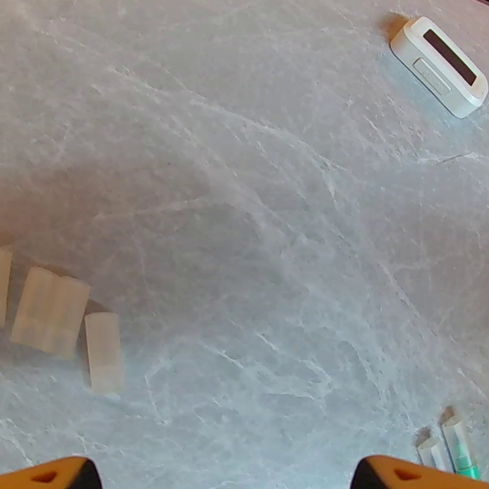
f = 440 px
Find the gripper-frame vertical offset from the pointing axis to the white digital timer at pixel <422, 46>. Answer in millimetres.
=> 100 up
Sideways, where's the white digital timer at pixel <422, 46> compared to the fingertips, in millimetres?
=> 178 to the right
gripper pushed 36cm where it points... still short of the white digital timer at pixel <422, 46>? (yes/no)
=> no
